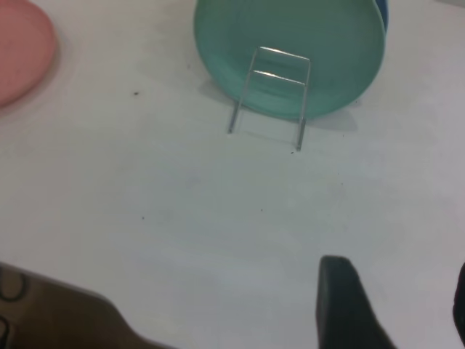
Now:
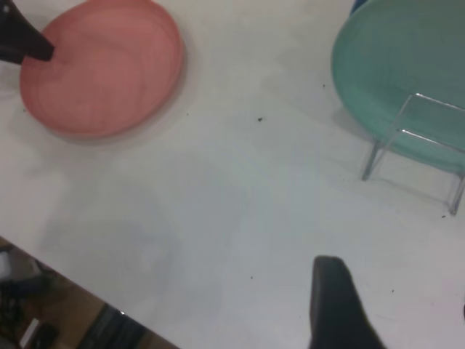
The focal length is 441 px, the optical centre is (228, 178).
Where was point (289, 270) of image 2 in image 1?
[177, 208]
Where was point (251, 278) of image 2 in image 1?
[144, 218]
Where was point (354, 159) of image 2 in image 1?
[221, 118]
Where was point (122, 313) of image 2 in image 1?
[17, 268]
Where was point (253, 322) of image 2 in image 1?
[150, 253]
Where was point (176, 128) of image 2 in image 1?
[56, 105]
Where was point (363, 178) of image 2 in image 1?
[229, 131]
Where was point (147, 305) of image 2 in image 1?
[43, 257]
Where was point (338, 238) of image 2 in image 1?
[215, 178]
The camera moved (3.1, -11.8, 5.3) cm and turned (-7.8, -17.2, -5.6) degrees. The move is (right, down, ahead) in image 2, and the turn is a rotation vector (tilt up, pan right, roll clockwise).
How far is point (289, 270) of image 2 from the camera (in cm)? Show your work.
In image 1: (177, 208)
Lens distortion: small
With the camera's turn undone = (177, 208) rotated by (7.8, 17.2, 5.6) degrees = (311, 149)
Parallax in y = 149 − 270 = -121 px
Pixels from centre = 149 − 178 = -29 px
Depth = (focal length × move down − pixels from centre × move ahead) / parallax = (441 × (-11.8) − (-29) × 5.3) / (-121) = (-5203.8 − (-153.7)) / (-121) = -5050.1 / (-121) = 41.7 cm
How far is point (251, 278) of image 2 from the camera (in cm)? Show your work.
In image 1: (144, 218)
Lens distortion: small
With the camera's turn undone = (144, 218) rotated by (7.8, 17.2, 5.6) degrees = (277, 156)
Parallax in y = 156 − 278 = -122 px
Pixels from centre = 156 − 178 = -22 px
Depth = (focal length × move down − pixels from centre × move ahead) / parallax = (441 × (-11.8) − (-22) × 5.3) / (-122) = (-5203.8 − (-116.6)) / (-122) = -5087.2 / (-122) = 41.7 cm
